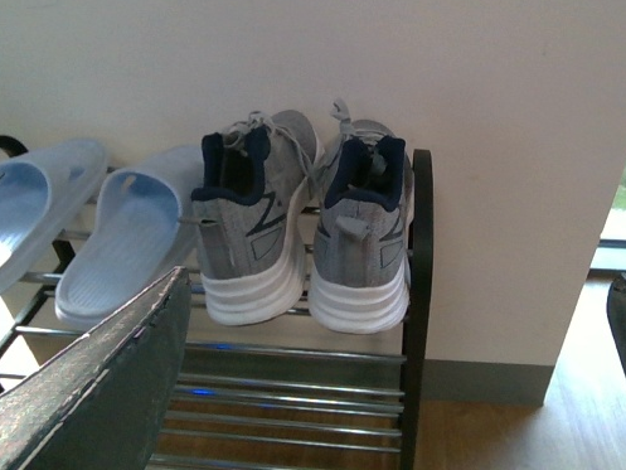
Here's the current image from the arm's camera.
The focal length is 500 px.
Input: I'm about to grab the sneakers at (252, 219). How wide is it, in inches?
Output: Close to 3.5 in.
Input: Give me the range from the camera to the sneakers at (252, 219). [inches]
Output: It's 15.5 in away.
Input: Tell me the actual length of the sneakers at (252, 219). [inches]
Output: close to 7.5 in
